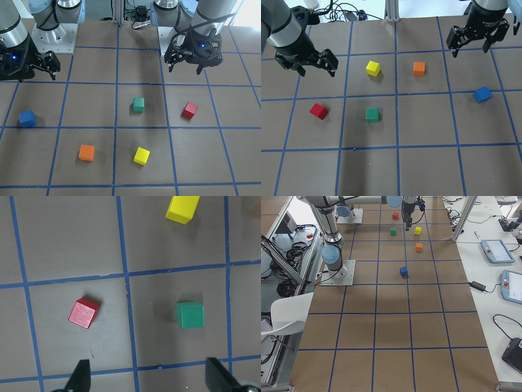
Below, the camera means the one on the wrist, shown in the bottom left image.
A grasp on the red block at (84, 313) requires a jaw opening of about 2.0 in.
